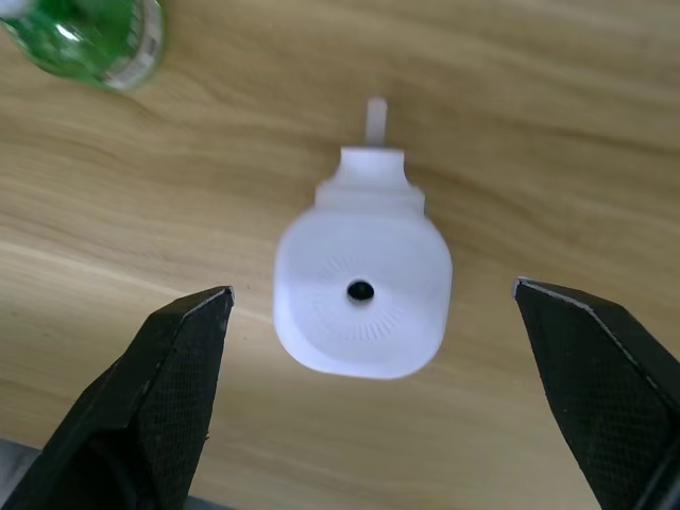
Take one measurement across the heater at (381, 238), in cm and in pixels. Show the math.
Physical size ≈ 4.8 cm
Endpoints: (286, 230), (446, 244)
Size in pixels = sqrt((446 - 286)^2 + (244 - 230)^2) = 161 px
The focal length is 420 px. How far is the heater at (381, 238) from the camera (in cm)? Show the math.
Depth = focal length * physical size / size in pixels = 420 * 4.8 / 161 = 12.5 cm
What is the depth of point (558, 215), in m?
0.153
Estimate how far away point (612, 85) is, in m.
0.142
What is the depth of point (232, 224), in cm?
16.6
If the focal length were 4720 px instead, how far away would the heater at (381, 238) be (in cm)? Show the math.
Depth = focal length * physical size / size in pixels = 4720 * 4.8 / 161 = 140.7 cm
